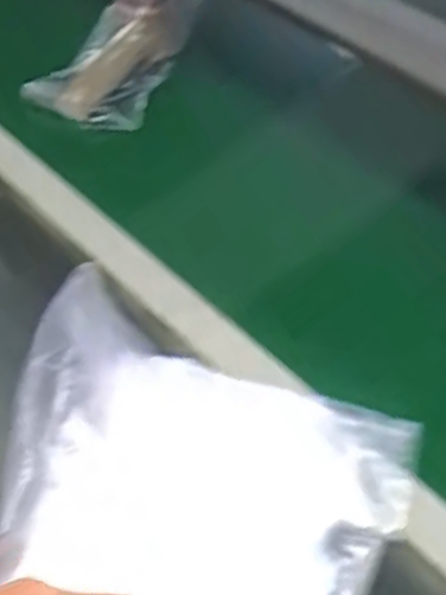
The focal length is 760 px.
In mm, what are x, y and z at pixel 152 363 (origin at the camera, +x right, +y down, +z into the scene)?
(-45, 42, 488)

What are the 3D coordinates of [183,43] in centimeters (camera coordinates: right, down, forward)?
(-3.7, -23.9, 70.7)

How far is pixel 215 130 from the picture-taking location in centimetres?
69.4

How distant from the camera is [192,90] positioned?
693 millimetres

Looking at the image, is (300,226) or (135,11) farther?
(300,226)

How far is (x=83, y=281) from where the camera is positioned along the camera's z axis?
457 millimetres

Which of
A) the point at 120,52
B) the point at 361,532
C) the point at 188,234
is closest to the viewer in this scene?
the point at 361,532

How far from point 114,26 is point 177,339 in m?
0.330

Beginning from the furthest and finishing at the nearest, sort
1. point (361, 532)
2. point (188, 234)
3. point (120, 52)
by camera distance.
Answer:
point (188, 234), point (120, 52), point (361, 532)

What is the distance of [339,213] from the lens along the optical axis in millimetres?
813

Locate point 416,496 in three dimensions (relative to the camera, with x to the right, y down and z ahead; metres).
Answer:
(0.108, 0.110, 0.433)

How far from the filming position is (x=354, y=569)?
1.436 feet

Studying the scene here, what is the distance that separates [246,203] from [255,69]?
128mm

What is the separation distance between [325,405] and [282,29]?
397 millimetres

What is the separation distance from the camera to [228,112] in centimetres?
70.1

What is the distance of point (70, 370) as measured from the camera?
1.483 ft

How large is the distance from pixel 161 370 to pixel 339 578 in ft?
0.529

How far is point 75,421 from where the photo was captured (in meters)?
0.451

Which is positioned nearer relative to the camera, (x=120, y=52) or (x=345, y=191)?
(x=120, y=52)

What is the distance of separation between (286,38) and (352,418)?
0.399m

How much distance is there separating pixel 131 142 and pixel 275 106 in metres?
0.147

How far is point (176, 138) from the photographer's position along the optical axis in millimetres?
676

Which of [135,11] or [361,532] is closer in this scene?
[361,532]
